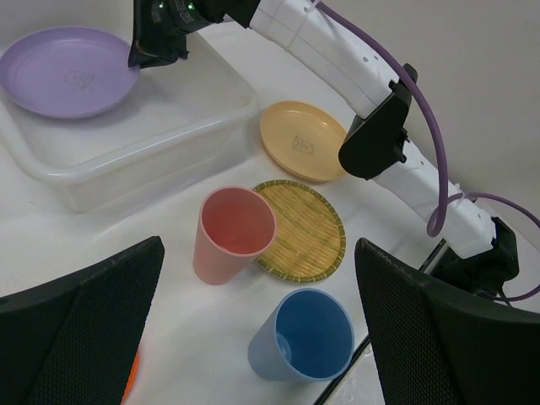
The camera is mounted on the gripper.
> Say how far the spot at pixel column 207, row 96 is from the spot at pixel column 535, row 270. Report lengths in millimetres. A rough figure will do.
742 mm
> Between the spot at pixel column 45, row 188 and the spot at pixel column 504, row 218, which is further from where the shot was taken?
the spot at pixel column 504, row 218
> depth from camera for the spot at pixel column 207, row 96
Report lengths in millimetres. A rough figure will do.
541 mm
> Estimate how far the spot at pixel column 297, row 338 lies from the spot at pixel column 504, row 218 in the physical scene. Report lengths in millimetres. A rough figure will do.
615 mm
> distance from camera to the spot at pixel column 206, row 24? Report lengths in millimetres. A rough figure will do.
411 mm
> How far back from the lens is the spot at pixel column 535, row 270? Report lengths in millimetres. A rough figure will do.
686 mm
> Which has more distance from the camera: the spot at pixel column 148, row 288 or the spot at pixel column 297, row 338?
the spot at pixel column 297, row 338
